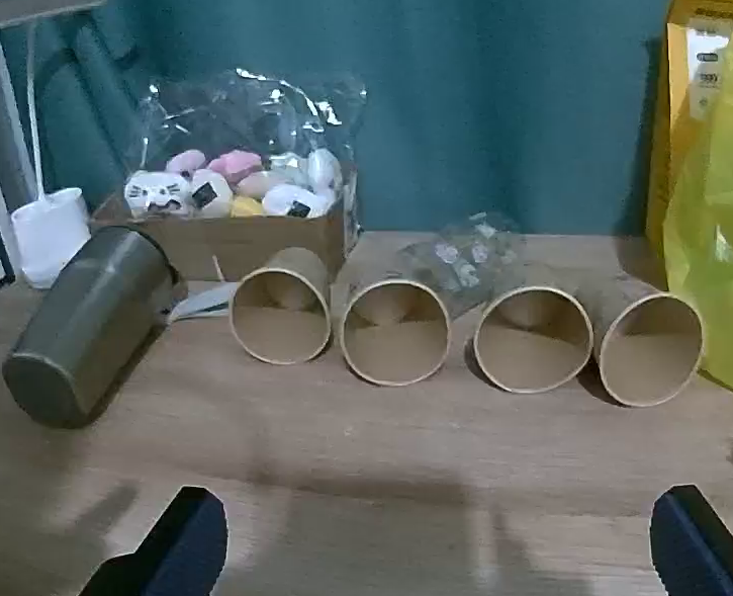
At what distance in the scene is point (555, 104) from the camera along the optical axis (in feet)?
1.655

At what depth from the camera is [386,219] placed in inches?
24.70

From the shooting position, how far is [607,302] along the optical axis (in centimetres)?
35.1

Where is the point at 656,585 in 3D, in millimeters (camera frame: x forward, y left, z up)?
(241, -130, -131)

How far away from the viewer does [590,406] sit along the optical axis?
14.09 inches

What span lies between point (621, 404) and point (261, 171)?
0.370 m

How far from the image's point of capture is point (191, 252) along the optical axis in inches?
21.45

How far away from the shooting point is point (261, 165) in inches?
22.05

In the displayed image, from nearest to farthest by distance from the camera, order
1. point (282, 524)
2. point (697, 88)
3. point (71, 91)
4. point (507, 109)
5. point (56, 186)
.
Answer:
point (282, 524) → point (697, 88) → point (507, 109) → point (71, 91) → point (56, 186)

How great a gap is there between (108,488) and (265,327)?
0.537 ft

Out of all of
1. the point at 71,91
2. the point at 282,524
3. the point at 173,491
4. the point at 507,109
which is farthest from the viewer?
the point at 71,91

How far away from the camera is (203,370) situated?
442 mm

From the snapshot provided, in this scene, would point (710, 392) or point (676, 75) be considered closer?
point (710, 392)

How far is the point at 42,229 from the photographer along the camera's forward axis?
613mm

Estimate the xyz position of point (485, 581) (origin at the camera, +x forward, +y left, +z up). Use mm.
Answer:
(263, -53, -131)

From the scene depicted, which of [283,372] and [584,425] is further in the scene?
[283,372]

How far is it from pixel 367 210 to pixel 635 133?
27.1cm

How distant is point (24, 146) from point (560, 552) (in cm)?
74.8

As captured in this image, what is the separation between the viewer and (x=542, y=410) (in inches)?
14.27

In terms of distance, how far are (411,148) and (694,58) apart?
282 mm

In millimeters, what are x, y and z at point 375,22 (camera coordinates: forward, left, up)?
(537, -3, 253)

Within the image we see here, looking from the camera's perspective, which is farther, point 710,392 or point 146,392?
point 146,392

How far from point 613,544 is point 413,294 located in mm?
200
